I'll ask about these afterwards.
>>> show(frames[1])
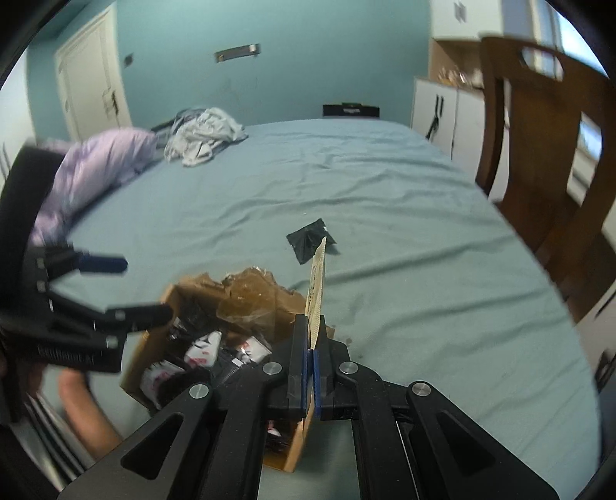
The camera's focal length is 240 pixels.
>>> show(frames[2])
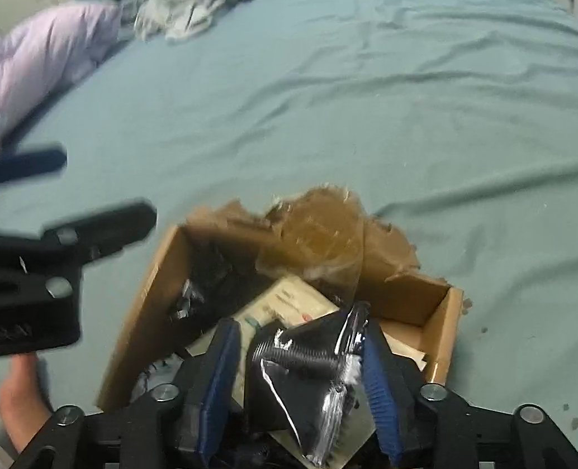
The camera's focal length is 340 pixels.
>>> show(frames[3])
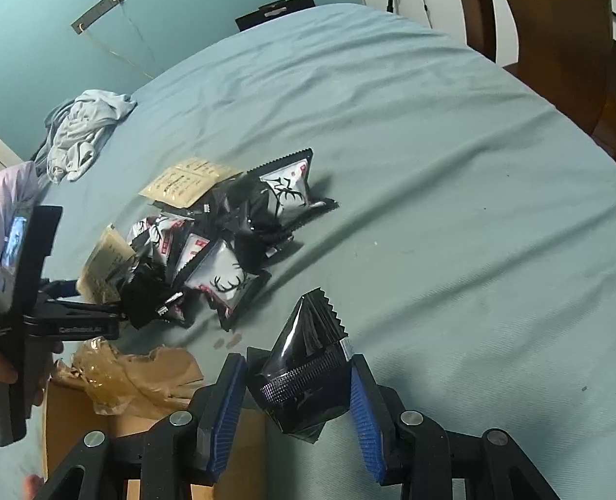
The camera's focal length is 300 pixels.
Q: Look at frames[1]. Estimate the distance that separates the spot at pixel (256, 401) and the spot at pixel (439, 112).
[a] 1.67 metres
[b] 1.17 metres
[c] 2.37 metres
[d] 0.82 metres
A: a
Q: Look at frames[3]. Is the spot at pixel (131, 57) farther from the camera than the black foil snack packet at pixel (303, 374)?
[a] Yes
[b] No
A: a
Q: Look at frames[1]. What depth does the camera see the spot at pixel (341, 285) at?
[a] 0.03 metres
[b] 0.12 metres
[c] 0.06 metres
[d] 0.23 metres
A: d
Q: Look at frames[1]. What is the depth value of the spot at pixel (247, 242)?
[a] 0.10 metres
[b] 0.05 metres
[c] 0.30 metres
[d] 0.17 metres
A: c
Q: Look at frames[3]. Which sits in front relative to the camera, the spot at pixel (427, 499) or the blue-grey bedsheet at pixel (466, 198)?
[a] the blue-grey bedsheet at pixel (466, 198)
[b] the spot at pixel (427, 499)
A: b
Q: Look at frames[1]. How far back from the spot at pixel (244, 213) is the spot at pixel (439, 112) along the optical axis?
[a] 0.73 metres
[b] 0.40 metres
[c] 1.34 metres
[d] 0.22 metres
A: a
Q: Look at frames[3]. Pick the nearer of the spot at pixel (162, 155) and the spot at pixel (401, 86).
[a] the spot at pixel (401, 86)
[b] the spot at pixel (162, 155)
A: a
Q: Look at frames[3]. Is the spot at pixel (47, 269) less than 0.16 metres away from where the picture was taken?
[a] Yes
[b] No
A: b
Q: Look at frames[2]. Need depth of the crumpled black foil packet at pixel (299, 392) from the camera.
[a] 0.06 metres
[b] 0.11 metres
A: b
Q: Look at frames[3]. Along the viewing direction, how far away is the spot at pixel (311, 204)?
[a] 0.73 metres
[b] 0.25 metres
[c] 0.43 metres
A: b
